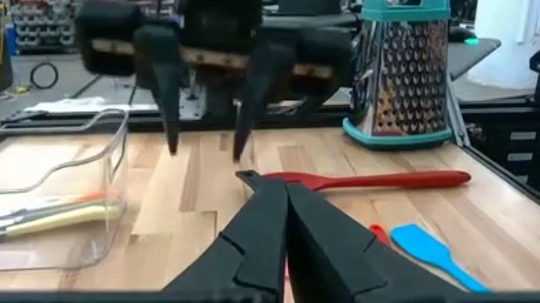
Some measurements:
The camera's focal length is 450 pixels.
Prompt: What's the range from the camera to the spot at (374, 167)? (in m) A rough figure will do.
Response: Its depth is about 0.52 metres.

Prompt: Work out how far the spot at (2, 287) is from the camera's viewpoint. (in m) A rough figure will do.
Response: It's roughly 0.32 metres from the lens.

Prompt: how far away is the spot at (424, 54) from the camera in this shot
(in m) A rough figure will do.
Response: It's about 0.53 metres away.

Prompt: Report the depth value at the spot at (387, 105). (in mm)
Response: Depth: 557 millimetres.

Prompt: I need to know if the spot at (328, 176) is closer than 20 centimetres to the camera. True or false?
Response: False.

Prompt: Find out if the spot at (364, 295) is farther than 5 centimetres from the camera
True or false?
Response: True.

